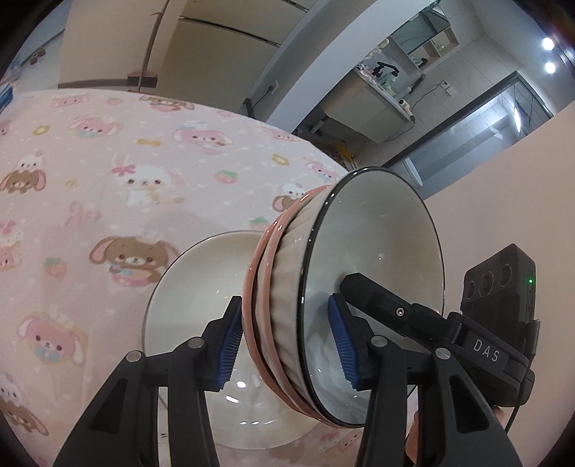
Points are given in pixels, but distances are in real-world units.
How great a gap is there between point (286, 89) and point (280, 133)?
1.058 metres

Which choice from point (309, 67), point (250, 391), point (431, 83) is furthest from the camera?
point (431, 83)

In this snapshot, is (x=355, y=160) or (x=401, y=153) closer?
(x=401, y=153)

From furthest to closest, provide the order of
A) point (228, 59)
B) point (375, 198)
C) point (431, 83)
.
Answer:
point (431, 83) > point (228, 59) > point (375, 198)

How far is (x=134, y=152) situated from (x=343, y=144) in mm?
2398

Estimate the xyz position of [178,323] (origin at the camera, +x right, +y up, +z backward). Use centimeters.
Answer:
(-9.2, -6.9, -16.2)

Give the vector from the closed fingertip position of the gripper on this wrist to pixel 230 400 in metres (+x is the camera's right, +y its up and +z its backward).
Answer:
(-0.055, -0.116, -0.035)

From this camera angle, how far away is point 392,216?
4.54 inches

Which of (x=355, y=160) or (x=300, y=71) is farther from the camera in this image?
(x=355, y=160)

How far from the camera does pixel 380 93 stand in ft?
3.865

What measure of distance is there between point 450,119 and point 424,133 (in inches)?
12.19

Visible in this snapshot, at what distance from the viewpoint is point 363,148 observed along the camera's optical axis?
2.090 meters

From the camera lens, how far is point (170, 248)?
203mm

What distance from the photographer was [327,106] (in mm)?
1348

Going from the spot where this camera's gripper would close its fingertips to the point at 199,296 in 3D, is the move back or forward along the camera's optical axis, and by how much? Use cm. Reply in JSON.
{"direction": "forward", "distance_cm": 5.4}

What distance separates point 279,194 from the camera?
1.048 ft

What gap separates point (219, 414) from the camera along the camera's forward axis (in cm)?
14.9

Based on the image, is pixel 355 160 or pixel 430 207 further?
pixel 355 160

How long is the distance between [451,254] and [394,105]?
1.385 m

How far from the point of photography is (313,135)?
1929 mm

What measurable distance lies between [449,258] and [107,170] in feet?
2.525

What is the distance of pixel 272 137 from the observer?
37.1 cm

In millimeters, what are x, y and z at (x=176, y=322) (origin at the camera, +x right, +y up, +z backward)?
(-93, -67, -161)

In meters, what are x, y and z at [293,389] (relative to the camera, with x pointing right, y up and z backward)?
(0.002, -0.057, -0.072)

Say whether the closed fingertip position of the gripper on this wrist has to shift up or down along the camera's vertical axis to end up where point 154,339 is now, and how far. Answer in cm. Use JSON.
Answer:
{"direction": "down", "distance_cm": 4.2}

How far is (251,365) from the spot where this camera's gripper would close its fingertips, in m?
0.116

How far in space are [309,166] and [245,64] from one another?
0.891 m
